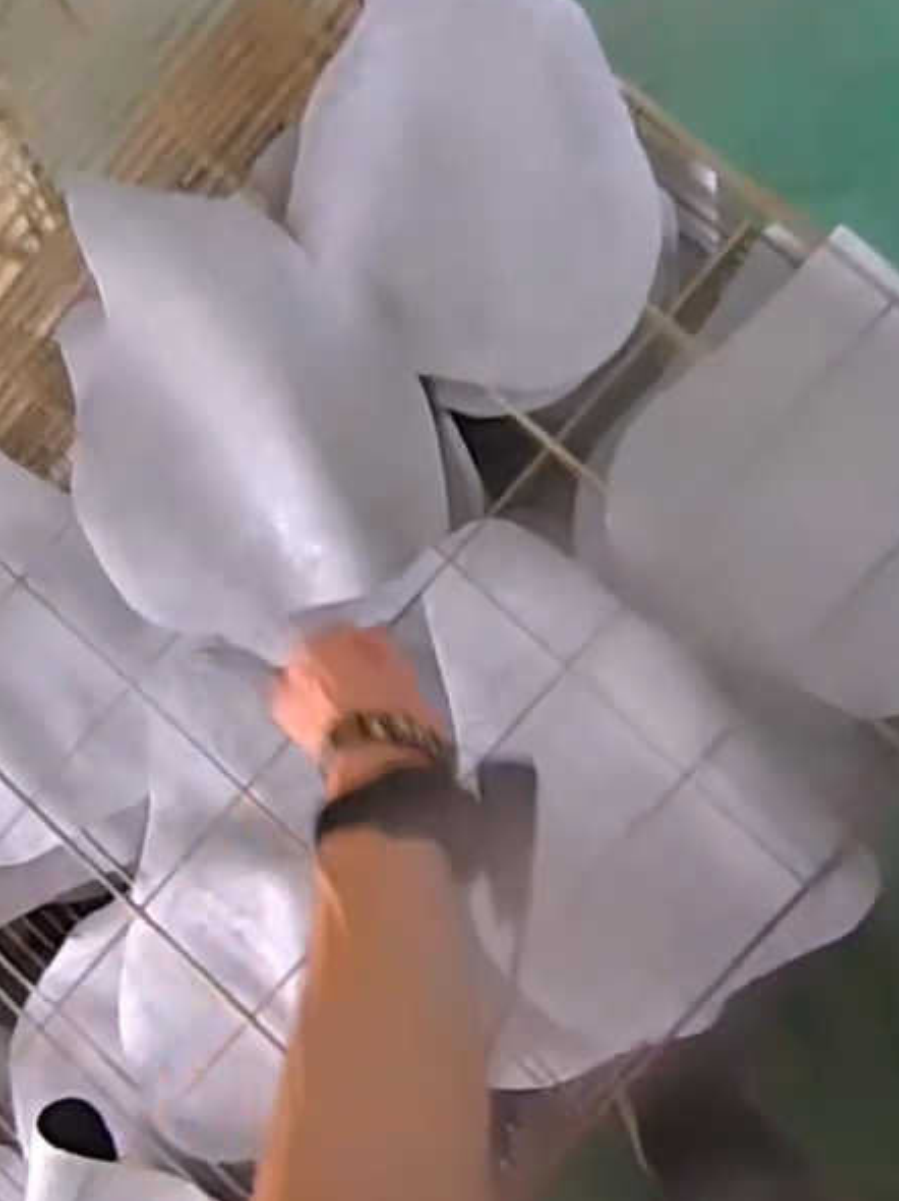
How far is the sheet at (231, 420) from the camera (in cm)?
73.3
